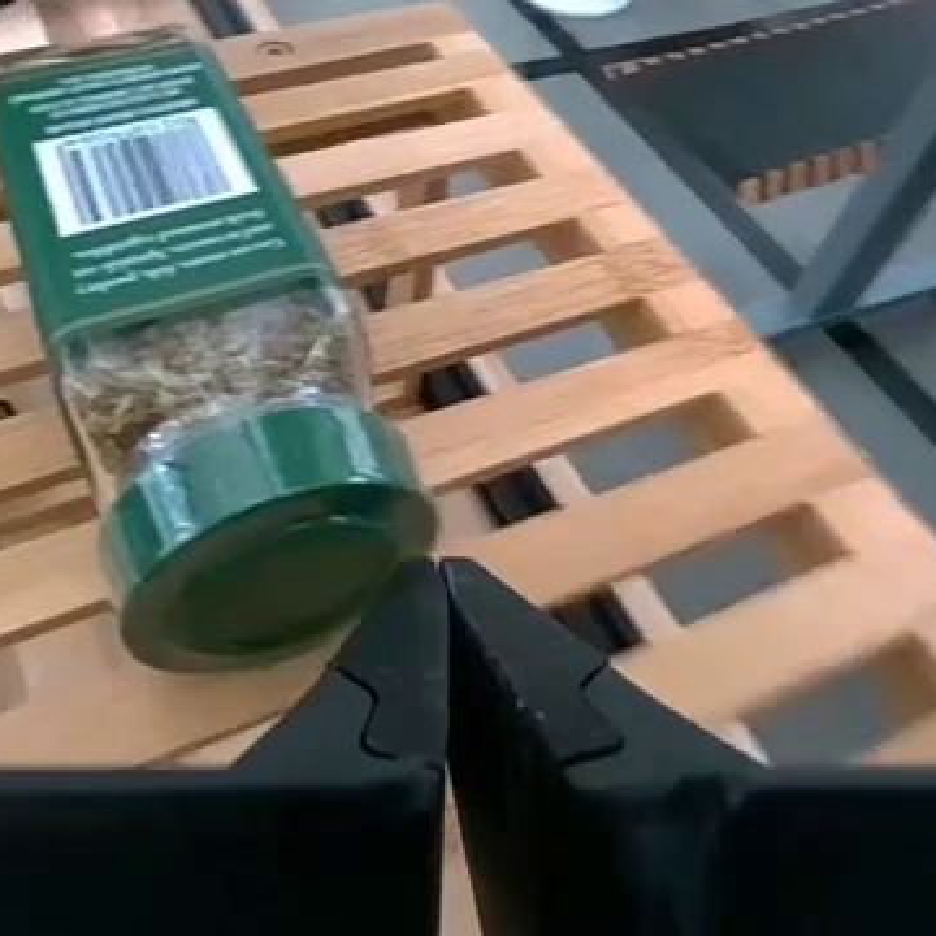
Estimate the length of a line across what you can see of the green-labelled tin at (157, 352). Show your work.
True span ≈ 4.5 cm
Edges: (55, 381), (341, 302)
Apparent span = √((341 − 55)² + (381 − 302)²) = 297 px
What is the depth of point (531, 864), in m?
0.067
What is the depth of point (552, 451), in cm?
15.9
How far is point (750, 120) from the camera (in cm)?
172.3
